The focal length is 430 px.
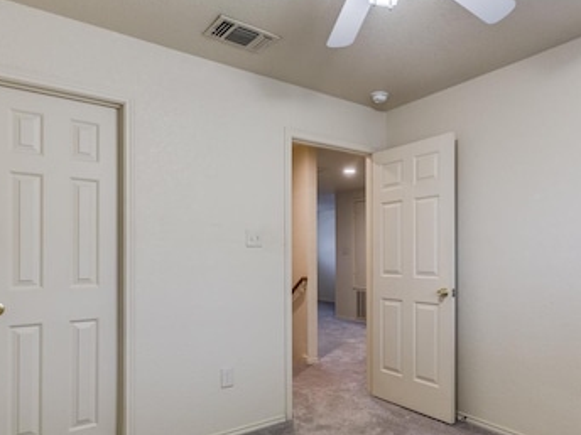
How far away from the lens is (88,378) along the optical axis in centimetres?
239

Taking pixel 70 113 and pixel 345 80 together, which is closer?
pixel 70 113

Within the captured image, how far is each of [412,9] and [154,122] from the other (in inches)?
58.5

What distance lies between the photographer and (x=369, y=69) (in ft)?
9.00

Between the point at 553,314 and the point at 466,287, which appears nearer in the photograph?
the point at 553,314

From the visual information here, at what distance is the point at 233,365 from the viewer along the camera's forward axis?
8.81 ft

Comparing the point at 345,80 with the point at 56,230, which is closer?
the point at 56,230

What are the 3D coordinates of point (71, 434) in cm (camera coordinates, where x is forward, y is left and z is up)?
(232, 110, -113)

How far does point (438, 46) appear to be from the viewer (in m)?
2.40

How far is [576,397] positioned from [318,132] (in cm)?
230

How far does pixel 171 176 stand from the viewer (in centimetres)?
260

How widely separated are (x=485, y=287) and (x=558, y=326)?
51 cm

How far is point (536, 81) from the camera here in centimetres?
242

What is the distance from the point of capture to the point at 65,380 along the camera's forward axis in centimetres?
233

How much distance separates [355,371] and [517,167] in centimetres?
243

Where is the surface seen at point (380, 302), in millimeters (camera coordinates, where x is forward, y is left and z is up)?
(3216, -716, -664)

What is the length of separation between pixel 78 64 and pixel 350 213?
572 centimetres

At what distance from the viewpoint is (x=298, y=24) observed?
2.28m

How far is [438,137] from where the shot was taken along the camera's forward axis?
2833 mm

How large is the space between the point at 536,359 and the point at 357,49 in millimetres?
2064

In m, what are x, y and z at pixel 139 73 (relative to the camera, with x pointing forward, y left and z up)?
(2.57, 0.78, 0.76)
